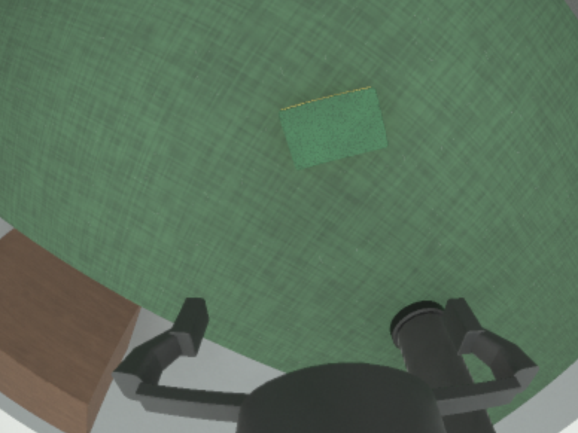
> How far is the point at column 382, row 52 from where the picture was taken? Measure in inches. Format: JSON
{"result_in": 10.9}
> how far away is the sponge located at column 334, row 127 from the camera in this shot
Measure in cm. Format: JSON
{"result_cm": 28.6}
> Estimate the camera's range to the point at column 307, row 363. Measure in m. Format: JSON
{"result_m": 0.452}
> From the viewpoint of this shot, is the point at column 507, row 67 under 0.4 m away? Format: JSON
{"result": true}
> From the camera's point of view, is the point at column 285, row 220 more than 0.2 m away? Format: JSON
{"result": true}
